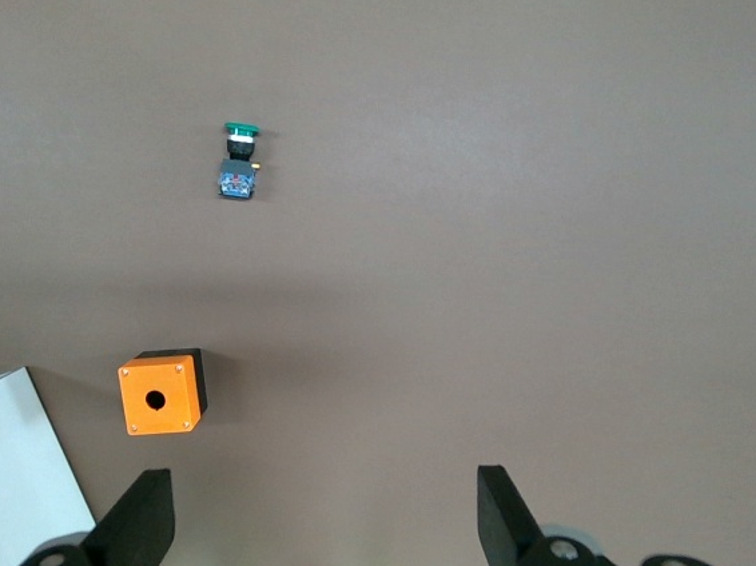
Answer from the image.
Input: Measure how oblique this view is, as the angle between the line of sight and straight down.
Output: 10°
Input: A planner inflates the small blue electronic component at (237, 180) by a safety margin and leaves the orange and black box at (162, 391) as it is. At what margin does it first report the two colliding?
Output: 18 centimetres
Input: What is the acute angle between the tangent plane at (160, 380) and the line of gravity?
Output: 88°
